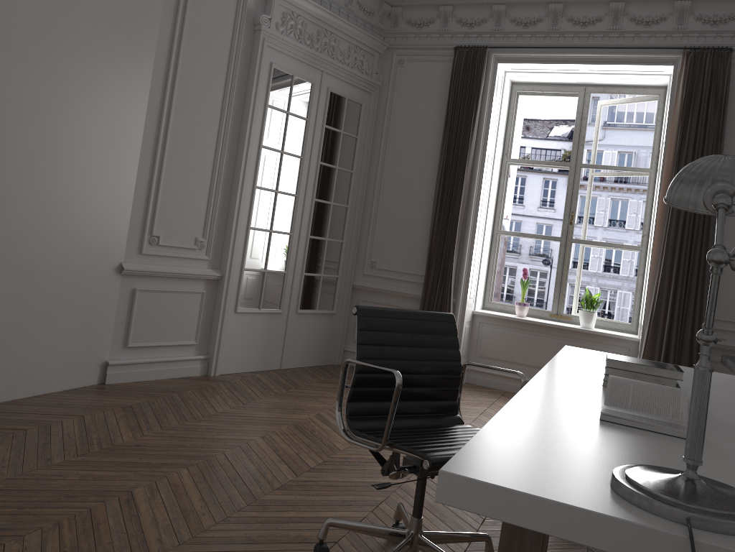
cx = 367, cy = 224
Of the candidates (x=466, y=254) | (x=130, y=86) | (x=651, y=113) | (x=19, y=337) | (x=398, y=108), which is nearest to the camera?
(x=19, y=337)

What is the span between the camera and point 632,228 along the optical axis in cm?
859

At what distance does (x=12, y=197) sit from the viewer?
349cm

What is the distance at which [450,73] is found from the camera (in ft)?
19.8

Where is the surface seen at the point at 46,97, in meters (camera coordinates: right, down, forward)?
(-1.83, -0.72, 3.61)

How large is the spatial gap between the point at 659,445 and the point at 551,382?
721 millimetres

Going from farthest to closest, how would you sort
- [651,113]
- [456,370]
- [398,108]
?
1. [651,113]
2. [398,108]
3. [456,370]

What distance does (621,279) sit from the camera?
8589 mm

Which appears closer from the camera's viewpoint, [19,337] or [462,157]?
[19,337]

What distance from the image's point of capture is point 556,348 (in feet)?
19.0

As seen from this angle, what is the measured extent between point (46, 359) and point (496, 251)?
4.28m

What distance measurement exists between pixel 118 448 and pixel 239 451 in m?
0.59

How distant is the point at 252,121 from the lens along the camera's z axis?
16.4 feet

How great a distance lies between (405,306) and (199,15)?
3.11 meters

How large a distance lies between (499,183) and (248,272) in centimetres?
278

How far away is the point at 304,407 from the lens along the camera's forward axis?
4362 millimetres

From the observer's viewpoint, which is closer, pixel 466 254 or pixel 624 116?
pixel 466 254

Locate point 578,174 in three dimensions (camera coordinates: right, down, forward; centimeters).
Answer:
(204, -49, 616)

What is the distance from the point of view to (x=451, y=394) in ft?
8.22

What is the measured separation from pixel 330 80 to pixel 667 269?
325 cm

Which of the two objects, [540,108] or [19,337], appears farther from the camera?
[540,108]

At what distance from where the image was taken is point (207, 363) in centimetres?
492

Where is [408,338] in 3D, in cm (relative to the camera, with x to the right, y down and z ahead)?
(16, 43, 241)
